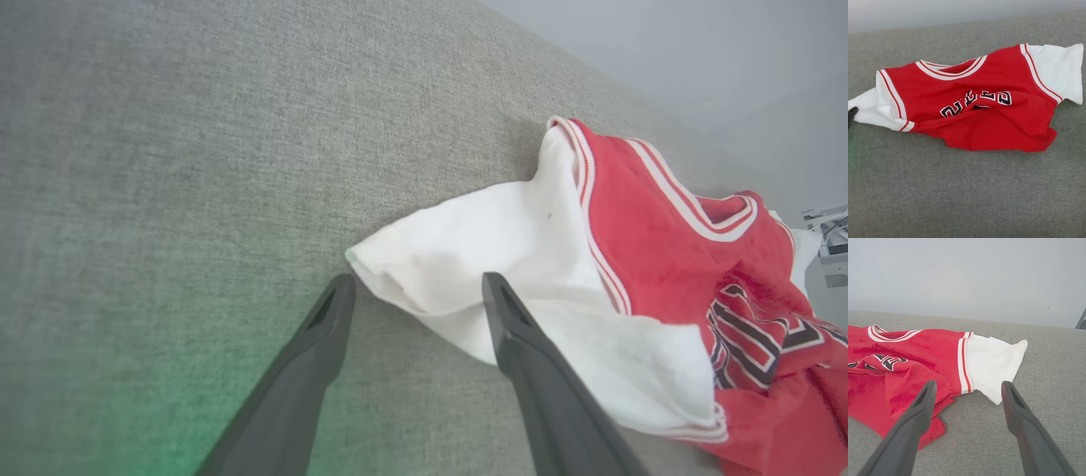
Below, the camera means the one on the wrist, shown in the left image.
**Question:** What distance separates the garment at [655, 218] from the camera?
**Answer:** 0.167 meters

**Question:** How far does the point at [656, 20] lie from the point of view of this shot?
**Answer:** 0.336 meters

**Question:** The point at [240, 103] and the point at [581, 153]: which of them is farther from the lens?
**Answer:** the point at [581, 153]

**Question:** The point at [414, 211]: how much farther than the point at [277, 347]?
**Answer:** 0.035 meters

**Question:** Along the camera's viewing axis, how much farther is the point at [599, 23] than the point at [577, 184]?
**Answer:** 0.197 meters

